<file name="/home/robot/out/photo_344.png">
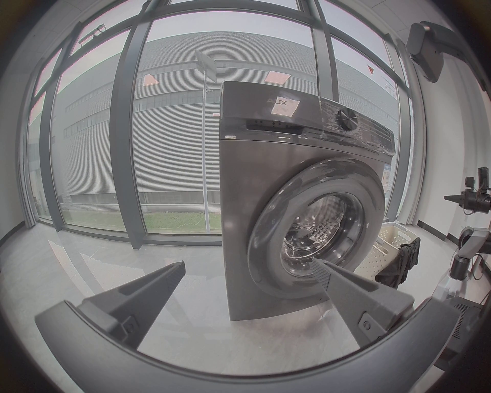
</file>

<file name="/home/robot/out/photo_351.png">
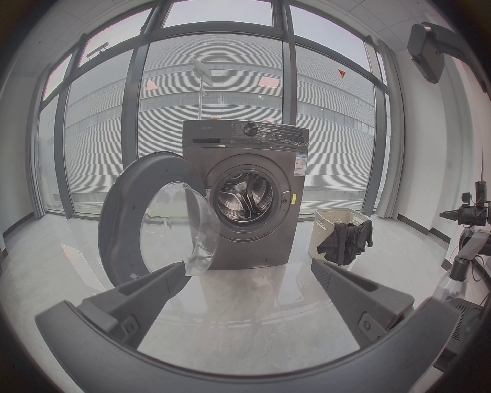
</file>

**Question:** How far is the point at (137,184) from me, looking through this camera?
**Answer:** The point at (137,184) is at a depth of 21.9 cm.

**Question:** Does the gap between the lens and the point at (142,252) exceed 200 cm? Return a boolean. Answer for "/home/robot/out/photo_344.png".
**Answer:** False

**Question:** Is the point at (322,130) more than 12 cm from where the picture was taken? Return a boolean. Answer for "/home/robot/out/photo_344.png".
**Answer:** True

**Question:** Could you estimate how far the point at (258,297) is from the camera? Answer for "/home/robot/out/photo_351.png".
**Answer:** The distance from the camera to the point at (258,297) comes out to 58.9 cm.

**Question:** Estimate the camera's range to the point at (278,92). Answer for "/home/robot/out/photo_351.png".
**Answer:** The camera sees the point at (278,92) at a depth of 104.2 cm.

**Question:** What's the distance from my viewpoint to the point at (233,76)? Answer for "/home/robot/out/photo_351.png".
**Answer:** The point at (233,76) has a depth from the camera of 94.5 cm.

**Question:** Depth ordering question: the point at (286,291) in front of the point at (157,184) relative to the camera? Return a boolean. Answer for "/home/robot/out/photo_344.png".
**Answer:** True

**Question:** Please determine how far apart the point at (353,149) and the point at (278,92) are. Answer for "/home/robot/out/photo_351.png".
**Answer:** The point at (353,149) and the point at (278,92) are 113.5 cm apart.

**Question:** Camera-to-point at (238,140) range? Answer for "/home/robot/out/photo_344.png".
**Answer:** The scene depth at the point at (238,140) is 23.7 cm.

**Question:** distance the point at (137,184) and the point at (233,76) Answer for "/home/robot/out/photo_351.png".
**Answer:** As the crow flies, the point at (137,184) to the point at (233,76) is 129.8 cm.

